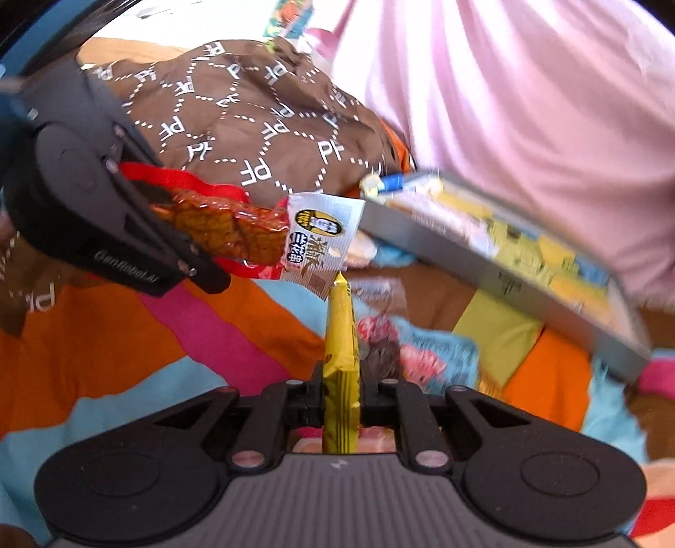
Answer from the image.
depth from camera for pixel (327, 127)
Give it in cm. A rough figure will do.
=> That's 35cm.
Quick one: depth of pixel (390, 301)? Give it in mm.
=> Somewhere near 238mm.
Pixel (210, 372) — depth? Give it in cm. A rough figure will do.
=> About 17cm from the camera.
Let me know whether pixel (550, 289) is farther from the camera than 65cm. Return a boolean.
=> False
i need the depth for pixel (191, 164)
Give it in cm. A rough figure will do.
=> Close to 26cm.
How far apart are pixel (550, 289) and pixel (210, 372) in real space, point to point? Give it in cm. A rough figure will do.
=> My estimate is 35cm.
